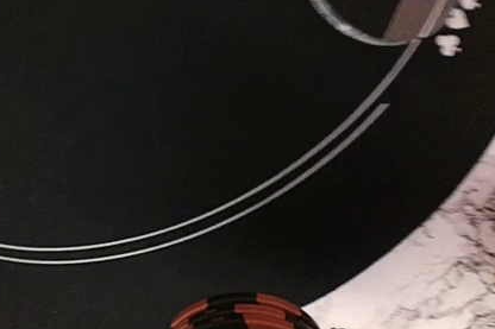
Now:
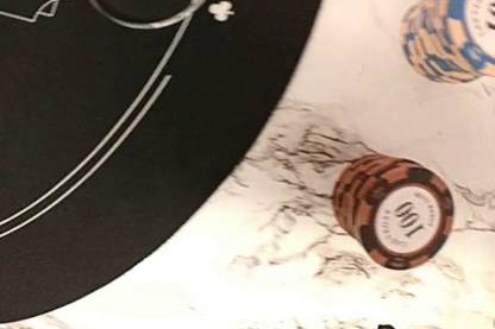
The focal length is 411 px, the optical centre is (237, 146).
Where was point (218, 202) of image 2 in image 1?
[400, 250]
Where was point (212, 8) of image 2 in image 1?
[439, 40]
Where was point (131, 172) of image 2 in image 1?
[318, 207]
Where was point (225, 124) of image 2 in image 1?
[430, 169]
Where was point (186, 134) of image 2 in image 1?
[389, 174]
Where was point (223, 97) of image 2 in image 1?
[434, 140]
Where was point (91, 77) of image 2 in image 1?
[291, 84]
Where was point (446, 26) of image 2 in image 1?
out of view
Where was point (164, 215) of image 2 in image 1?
[343, 259]
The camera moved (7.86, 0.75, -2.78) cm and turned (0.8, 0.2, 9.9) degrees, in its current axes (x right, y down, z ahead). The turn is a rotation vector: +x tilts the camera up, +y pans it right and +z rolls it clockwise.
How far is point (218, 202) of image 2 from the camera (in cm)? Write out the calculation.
Match in image 1: (400, 250)
Lens distortion: too large to triangulate
Depth by eye ~ 17.8 cm
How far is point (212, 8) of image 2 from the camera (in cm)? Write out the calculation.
Match in image 1: (439, 40)
Lens distortion: too large to triangulate
Depth by eye ~ 16.8 cm
